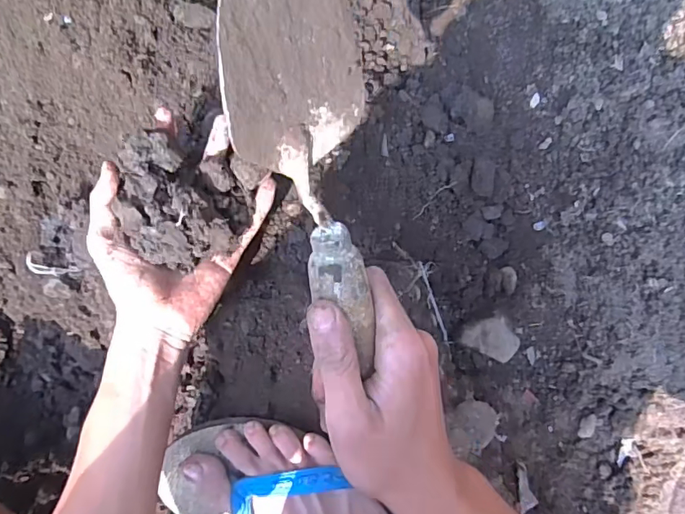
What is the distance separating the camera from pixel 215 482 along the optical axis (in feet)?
1.256

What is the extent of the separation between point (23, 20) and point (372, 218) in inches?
15.27

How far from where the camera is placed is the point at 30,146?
1.607 feet

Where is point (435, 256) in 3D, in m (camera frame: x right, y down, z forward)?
(0.095, 0.000, 0.509)

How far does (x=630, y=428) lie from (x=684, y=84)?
1.146 feet

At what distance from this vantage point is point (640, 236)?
1.598ft

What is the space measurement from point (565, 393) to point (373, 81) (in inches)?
15.20

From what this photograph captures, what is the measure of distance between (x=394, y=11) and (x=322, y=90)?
1.189ft

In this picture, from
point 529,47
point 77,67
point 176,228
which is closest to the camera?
point 176,228

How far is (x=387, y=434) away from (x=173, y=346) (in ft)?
0.606

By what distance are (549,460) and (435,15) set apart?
19.26 inches

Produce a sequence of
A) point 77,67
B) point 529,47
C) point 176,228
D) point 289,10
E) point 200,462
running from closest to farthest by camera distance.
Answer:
point 289,10 < point 176,228 < point 200,462 < point 77,67 < point 529,47

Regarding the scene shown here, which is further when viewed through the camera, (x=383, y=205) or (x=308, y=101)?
(x=383, y=205)

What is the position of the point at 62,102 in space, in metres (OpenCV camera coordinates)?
(-0.271, -0.149, 0.476)

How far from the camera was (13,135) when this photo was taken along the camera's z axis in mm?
506

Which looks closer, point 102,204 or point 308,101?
point 308,101

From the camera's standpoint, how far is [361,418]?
0.243 metres

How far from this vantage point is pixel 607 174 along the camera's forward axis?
493 mm

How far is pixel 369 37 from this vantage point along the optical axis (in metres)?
0.539

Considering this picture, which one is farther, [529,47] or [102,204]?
[529,47]

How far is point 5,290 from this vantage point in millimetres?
526

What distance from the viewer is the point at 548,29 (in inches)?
19.51

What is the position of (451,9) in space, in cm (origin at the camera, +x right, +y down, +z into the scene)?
(11.7, -26.5, 53.6)
